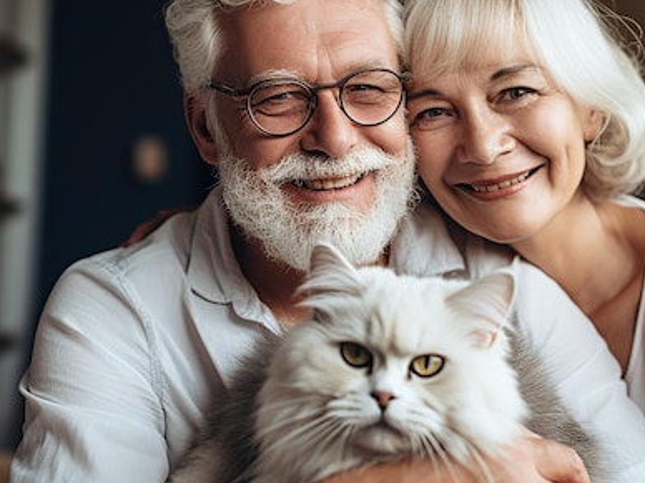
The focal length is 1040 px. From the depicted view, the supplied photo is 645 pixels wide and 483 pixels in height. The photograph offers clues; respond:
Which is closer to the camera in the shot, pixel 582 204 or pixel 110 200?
pixel 582 204

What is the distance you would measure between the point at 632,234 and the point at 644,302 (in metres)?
0.14

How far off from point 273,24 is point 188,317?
44cm

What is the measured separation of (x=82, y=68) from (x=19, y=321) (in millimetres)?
1310

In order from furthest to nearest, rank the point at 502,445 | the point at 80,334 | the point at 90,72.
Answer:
the point at 90,72 → the point at 80,334 → the point at 502,445

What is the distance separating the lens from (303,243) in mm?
1402

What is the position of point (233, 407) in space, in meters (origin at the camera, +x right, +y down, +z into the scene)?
(-0.11, 0.21, 1.30)

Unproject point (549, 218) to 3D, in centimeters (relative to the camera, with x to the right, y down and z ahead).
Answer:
(34, -3, 154)

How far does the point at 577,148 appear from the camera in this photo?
1.54 meters

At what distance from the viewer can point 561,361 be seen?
142cm

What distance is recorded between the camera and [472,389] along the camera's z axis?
1.12m

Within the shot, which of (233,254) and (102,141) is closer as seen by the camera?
(233,254)

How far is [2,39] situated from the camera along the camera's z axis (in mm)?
5092

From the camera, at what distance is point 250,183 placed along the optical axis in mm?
1452

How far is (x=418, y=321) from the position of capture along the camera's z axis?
1.14 metres

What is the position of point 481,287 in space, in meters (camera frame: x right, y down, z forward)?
(0.17, 0.05, 1.14)

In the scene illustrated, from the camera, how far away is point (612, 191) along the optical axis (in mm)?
1678

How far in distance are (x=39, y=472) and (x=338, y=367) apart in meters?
0.49

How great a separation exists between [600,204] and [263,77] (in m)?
0.62

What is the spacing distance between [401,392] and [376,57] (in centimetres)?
54

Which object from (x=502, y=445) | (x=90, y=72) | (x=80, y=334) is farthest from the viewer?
(x=90, y=72)

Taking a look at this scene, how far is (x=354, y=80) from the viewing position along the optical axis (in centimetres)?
141

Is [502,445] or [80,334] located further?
[80,334]
